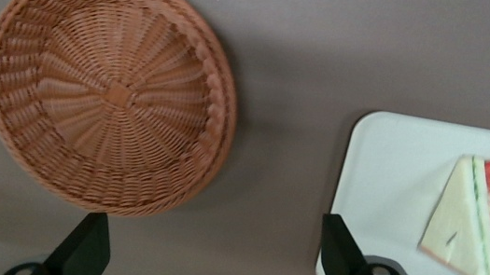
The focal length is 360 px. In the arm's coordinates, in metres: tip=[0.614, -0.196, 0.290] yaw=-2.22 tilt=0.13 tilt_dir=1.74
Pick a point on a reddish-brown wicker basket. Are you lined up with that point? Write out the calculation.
Reddish-brown wicker basket: at (111, 87)
Where the gripper would land: (255, 83)
Gap right in the picture ~ -0.177 m
Gap up in the picture ~ -0.005 m
Picture right, in the arm's axes = (cos(yaw), sin(yaw)) = (cos(-2.22), sin(-2.22)) = (-0.605, -0.797)
Picture up, in the arm's axes = (-sin(yaw), cos(yaw)) = (0.797, -0.605)
Move = gap right * picture right + gap up * picture up = -0.177 * (-0.605, -0.797) + (-0.005) * (0.797, -0.605) = (0.103, 0.144) m
Target = tip + move = (0.614, -0.196) + (0.103, 0.144) = (0.717, -0.052) m
Distance to move = sqrt(0.103**2 + 0.144**2) = 0.177 m
Lined up (within 0.02 m)? 0.177 >= 0.02, so no
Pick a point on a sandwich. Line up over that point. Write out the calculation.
Sandwich: at (471, 217)
Where the gripper would land: (255, 83)
Gap right in the picture ~ 0.247 m
Gap up in the picture ~ -0.140 m
Picture right, in the arm's axes = (cos(yaw), sin(yaw)) = (cos(-2.22), sin(-2.22)) = (-0.605, -0.797)
Picture up, in the arm's axes = (-sin(yaw), cos(yaw)) = (0.797, -0.605)
Move = gap right * picture right + gap up * picture up = 0.247 * (-0.605, -0.797) + (-0.140) * (0.797, -0.605) = (-0.261, -0.112) m
Target = tip + move = (0.614, -0.196) + (-0.261, -0.112) = (0.353, -0.308) m
Distance to move = sqrt((-0.261)**2 + (-0.112)**2) = 0.284 m
Lined up before the move (within 0.02 m)? 0.284 >= 0.02, so no
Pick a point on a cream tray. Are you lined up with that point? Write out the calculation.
Cream tray: at (384, 163)
Where the gripper would land: (255, 83)
Gap right in the picture ~ 0.162 m
Gap up in the picture ~ -0.101 m
Picture right, in the arm's axes = (cos(yaw), sin(yaw)) = (cos(-2.22), sin(-2.22)) = (-0.605, -0.797)
Picture up, in the arm's axes = (-sin(yaw), cos(yaw)) = (0.797, -0.605)
Move = gap right * picture right + gap up * picture up = 0.162 * (-0.605, -0.797) + (-0.101) * (0.797, -0.605) = (-0.179, -0.068) m
Target = tip + move = (0.614, -0.196) + (-0.179, -0.068) = (0.435, -0.264) m
Distance to move = sqrt((-0.179)**2 + (-0.068)**2) = 0.191 m
Lined up (within 0.02 m)? 0.191 >= 0.02, so no
